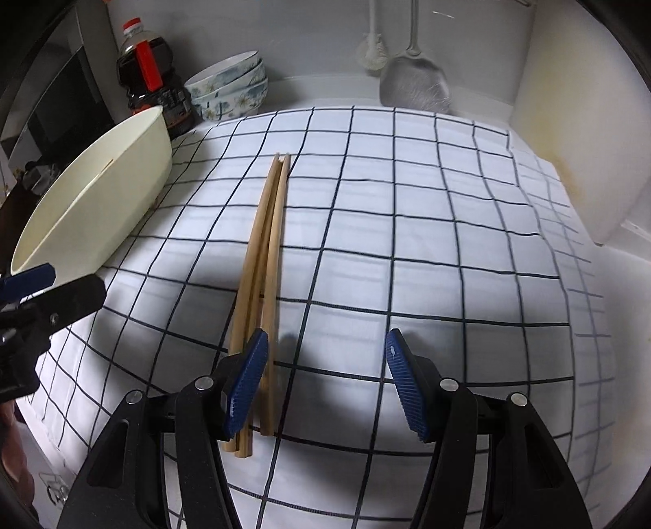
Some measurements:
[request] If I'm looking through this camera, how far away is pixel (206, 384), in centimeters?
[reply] 7.3 cm.
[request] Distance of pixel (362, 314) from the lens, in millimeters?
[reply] 142 mm.
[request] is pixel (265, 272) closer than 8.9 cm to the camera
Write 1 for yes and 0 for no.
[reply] 0
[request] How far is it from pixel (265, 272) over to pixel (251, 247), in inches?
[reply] 0.9 in.
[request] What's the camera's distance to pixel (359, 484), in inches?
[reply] 3.6 in.
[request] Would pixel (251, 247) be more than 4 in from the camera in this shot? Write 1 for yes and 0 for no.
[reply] 1
